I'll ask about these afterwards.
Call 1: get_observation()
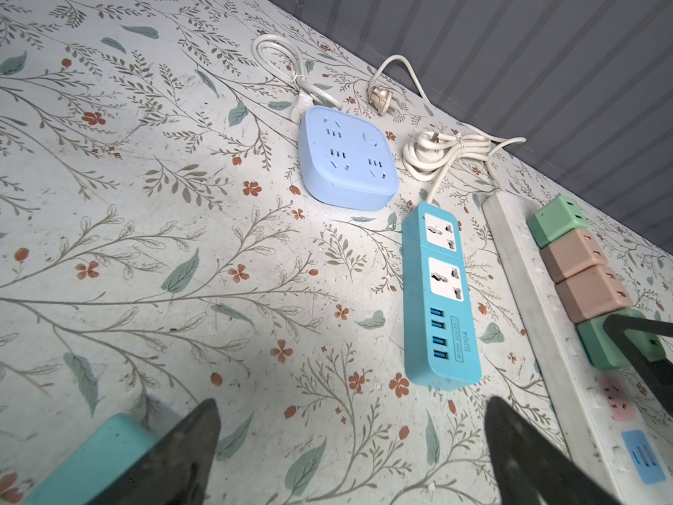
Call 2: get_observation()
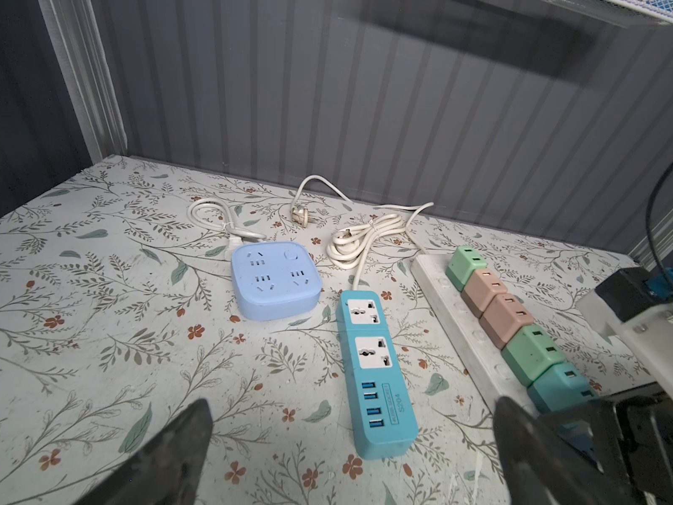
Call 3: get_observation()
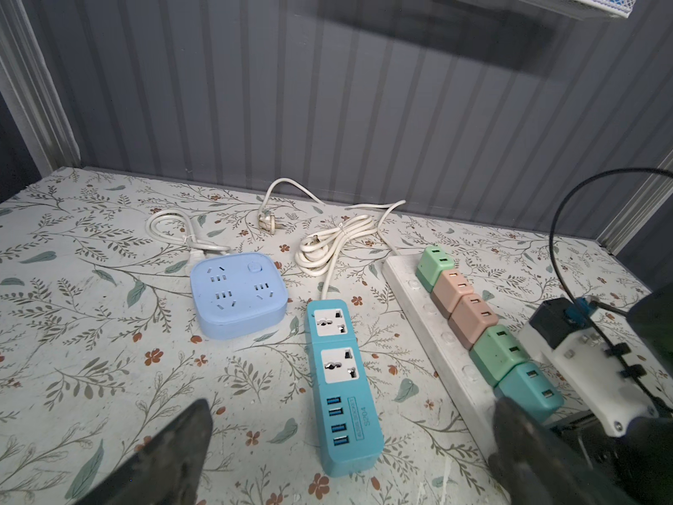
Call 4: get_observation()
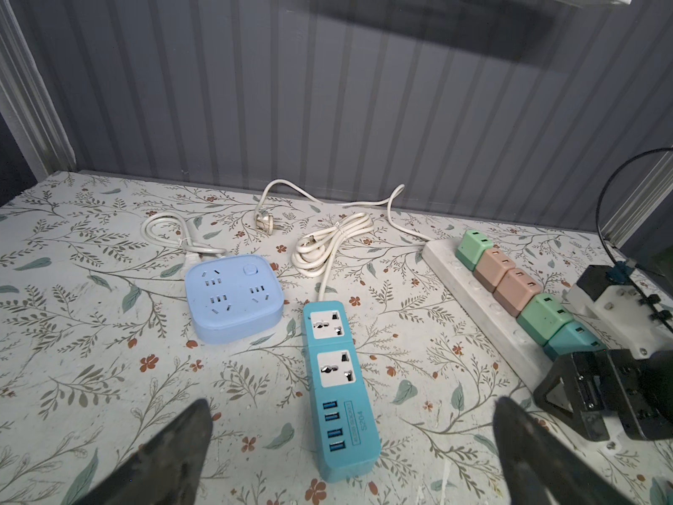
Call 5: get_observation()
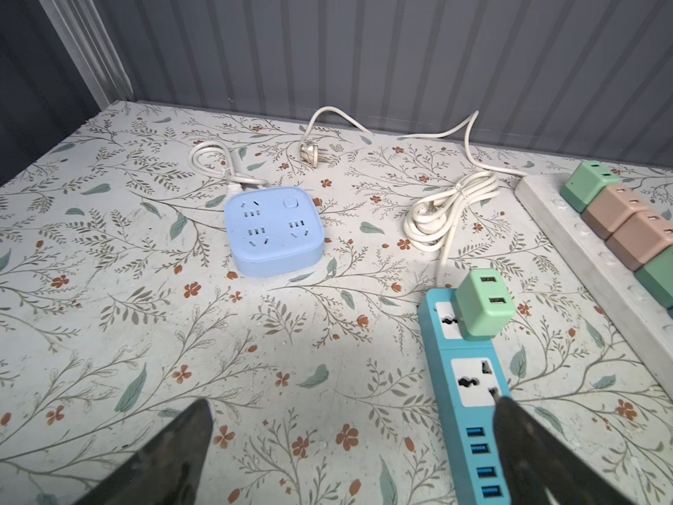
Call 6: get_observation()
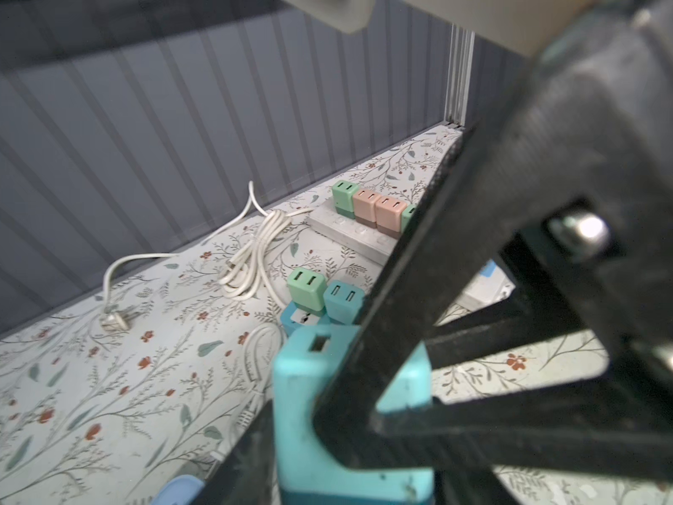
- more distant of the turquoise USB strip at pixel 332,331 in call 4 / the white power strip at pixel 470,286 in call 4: the white power strip
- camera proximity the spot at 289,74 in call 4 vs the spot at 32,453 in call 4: the spot at 32,453 in call 4
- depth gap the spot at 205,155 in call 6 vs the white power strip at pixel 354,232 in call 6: 7.6 cm
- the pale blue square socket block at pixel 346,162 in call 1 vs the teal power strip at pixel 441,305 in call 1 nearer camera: the teal power strip
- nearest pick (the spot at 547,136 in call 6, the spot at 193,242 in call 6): the spot at 547,136 in call 6
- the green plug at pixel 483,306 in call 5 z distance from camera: 20.6 cm
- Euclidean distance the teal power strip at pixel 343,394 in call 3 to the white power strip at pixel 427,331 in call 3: 13.3 cm
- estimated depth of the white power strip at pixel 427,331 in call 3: 33.9 cm
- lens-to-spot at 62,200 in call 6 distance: 44.0 cm
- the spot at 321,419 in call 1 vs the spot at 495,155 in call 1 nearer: the spot at 321,419 in call 1
